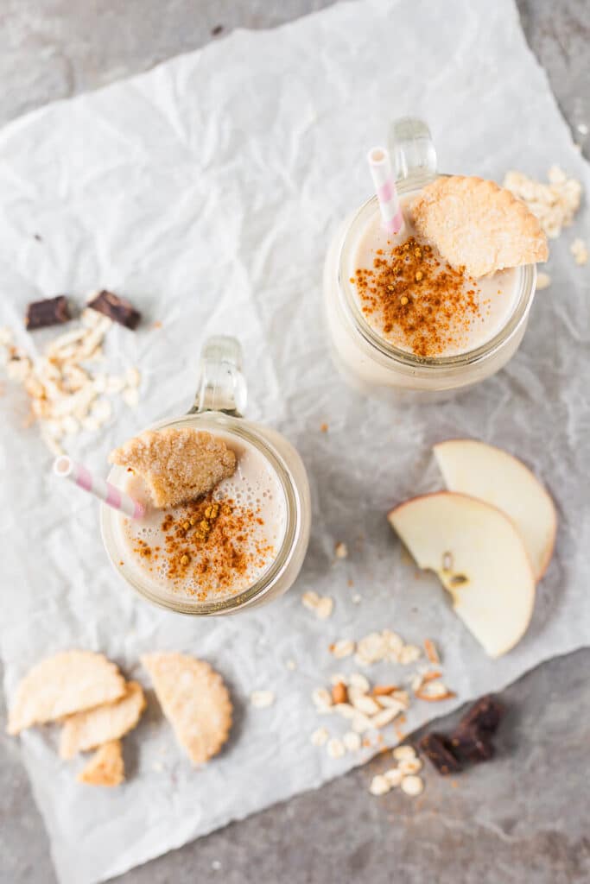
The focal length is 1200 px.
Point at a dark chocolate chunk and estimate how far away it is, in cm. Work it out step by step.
Location: (116, 308)
Edges: (94, 297), (139, 322)
Span in pixels = √((139 - 94)² + (322 - 297)²) = 51 px
Actual span ≈ 2.2 cm
Depth = focal length · actual span / span in pixels = 1200 · 2.2 / 51 = 51.8 cm
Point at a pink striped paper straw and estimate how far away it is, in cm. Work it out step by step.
Location: (98, 487)
Edges: (53, 461), (144, 514)
Span in pixels = √((144 - 53)² + (514 - 461)²) = 105 px
Actual span ≈ 3.5 cm
Depth = focal length · actual span / span in pixels = 1200 · 3.5 / 105 = 40.0 cm
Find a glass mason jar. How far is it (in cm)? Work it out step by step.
Location: (275, 455)
Edges: (212, 615), (237, 344)
Span in pixels = √((237 - 212)² + (615 - 344)²) = 272 px
Actual span ≈ 10.1 cm
Depth = focal length · actual span / span in pixels = 1200 · 10.1 / 272 = 44.6 cm
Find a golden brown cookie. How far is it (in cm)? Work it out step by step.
Location: (478, 224)
Edges: (415, 199), (548, 253)
Span in pixels = √((548 - 415)² + (253 - 199)²) = 144 px
Actual span ≈ 5.2 cm
Depth = focal length · actual span / span in pixels = 1200 · 5.2 / 144 = 43.3 cm
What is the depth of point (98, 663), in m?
0.51
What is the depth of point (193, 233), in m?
0.52
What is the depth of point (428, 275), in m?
0.44
